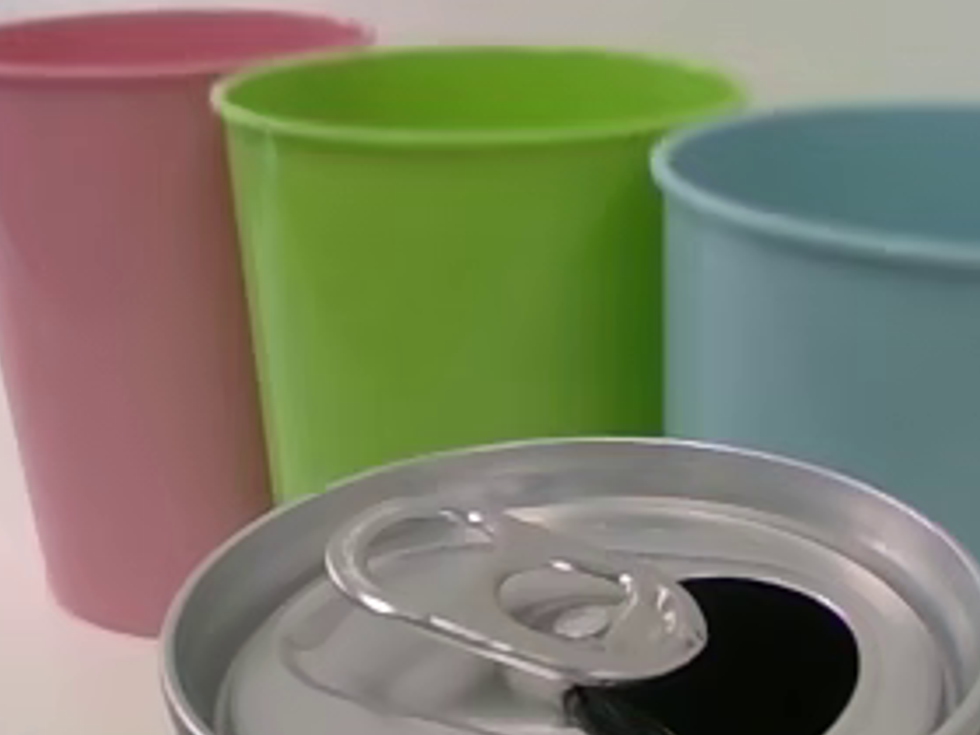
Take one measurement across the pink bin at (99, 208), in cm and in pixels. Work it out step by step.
Actual span ≈ 26.3 cm
Edges: (148, 12), (148, 631)
Apparent span = 631 − 12 = 619 px
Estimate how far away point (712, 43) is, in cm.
53.9
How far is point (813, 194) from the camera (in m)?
0.40
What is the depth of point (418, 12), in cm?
62.3
